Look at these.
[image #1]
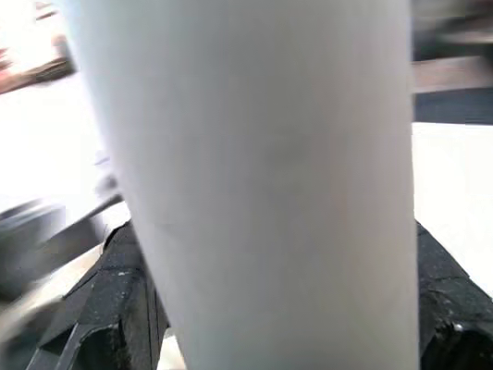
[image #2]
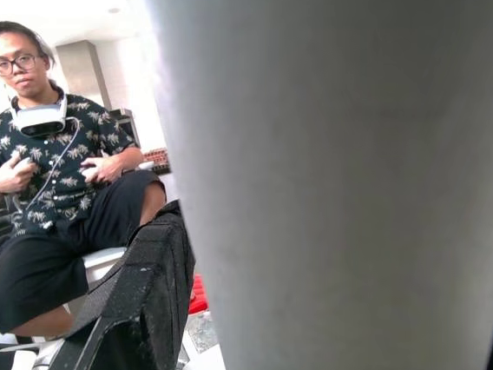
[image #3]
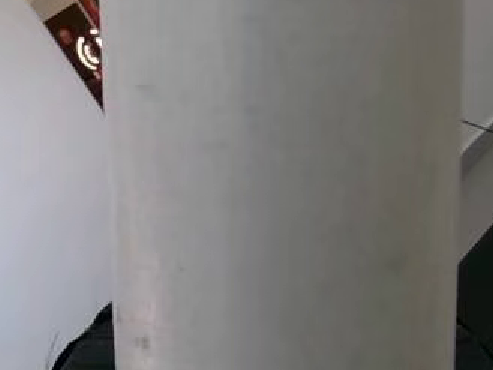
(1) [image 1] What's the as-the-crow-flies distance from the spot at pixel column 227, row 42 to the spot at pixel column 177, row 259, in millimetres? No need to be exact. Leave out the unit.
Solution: 30
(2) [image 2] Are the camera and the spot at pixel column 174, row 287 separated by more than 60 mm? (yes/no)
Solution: yes
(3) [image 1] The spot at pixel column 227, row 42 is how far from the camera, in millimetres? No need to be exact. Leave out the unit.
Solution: 43
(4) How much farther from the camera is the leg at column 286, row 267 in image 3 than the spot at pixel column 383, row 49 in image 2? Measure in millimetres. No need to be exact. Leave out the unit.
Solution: 23
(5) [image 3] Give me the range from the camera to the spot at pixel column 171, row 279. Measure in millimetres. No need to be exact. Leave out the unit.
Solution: 55
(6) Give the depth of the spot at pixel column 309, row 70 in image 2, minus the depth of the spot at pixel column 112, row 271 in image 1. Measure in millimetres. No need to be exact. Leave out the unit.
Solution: -36
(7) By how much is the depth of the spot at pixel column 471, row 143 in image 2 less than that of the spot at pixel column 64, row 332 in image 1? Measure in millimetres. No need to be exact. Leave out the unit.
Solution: 26
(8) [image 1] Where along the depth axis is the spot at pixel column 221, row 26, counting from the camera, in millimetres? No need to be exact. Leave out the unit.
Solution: 42
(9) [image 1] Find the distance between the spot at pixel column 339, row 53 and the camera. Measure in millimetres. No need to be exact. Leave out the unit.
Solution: 46
